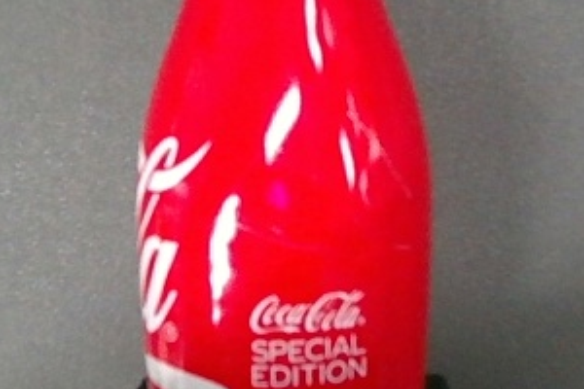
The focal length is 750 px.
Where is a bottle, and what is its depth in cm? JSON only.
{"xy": [281, 164], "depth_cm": 10.6}
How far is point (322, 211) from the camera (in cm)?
10.6
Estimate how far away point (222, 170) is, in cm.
10.7
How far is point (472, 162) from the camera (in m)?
0.158
